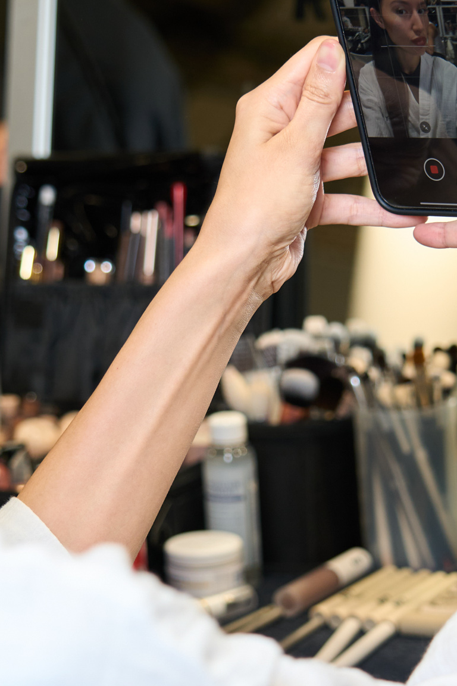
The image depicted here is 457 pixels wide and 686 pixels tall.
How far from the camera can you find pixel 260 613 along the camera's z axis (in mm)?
979

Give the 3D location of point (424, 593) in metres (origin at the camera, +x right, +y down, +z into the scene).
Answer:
(0.16, 0.20, 0.98)

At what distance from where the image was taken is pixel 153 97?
1387 millimetres

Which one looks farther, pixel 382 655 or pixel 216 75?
pixel 216 75

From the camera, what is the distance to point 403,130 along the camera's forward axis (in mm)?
725

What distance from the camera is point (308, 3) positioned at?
1.27 metres

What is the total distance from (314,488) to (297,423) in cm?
6

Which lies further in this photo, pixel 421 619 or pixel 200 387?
pixel 421 619

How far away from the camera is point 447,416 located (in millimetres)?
1035

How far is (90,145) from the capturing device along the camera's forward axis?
1393mm

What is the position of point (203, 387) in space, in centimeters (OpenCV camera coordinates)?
(-1, 2, 64)

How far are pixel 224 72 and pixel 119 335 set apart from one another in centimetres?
32

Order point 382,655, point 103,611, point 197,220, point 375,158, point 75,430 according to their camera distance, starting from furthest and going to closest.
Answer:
point 197,220 > point 382,655 > point 375,158 > point 75,430 > point 103,611

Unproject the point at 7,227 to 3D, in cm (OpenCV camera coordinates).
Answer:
(-23, -12, 130)

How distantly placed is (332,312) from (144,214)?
0.21 metres

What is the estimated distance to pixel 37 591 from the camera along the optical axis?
0.34m

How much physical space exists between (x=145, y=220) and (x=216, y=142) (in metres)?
0.17

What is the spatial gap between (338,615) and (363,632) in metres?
0.04

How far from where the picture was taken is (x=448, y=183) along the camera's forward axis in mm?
723

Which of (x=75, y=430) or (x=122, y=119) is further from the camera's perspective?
(x=122, y=119)

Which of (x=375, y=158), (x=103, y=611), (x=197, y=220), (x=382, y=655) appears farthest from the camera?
(x=197, y=220)

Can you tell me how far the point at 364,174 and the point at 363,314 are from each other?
1.51 ft

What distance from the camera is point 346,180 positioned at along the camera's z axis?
1259 mm
